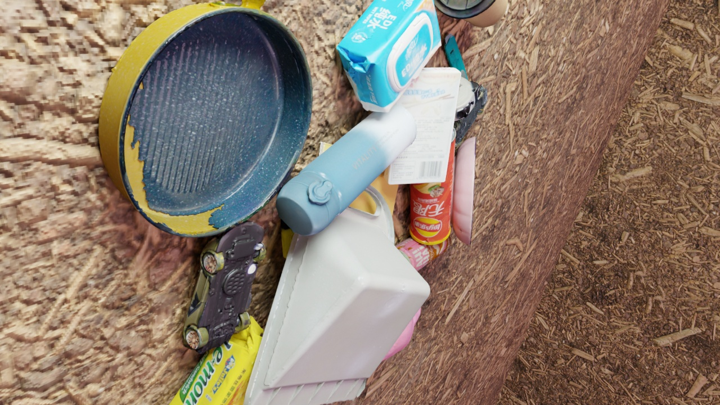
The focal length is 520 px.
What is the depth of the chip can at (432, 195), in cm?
82.4
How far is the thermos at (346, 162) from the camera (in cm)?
58.4
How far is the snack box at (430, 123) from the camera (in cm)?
68.9
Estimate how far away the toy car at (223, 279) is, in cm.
53.6
